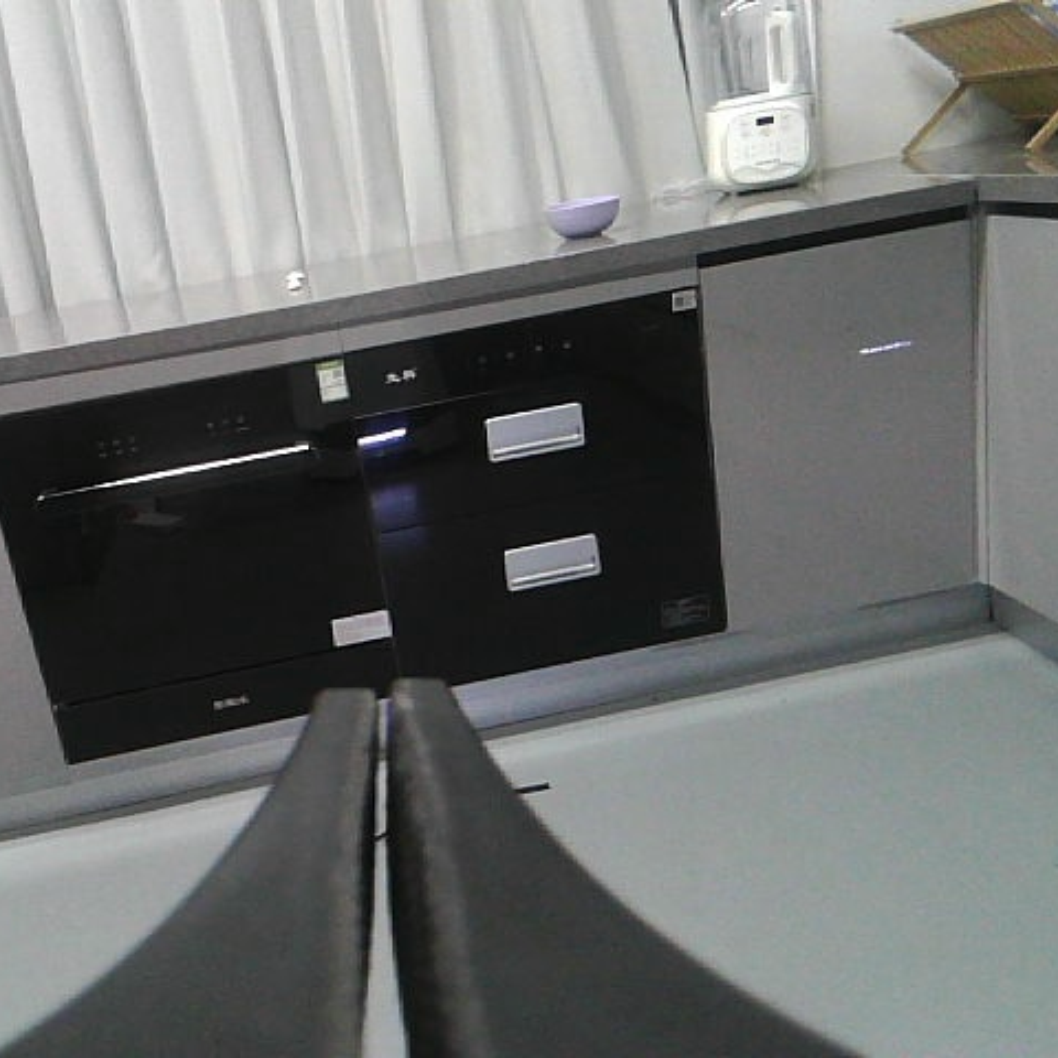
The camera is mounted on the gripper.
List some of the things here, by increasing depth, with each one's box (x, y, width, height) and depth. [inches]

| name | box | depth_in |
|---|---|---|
| black oven | [346, 289, 379, 394] | 71.7 |
| purple bowl | [544, 194, 75, 44] | 72.2 |
| white blender | [701, 0, 117, 192] | 80.2 |

